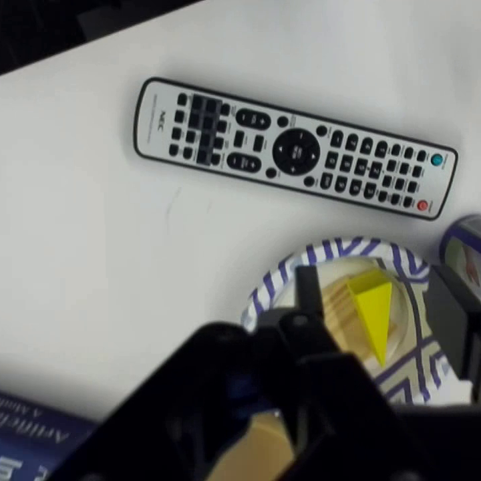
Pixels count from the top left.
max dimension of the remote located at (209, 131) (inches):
8
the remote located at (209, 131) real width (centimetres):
5
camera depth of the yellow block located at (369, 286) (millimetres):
340
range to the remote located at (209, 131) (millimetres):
310
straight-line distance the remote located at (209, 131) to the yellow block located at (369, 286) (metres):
0.15
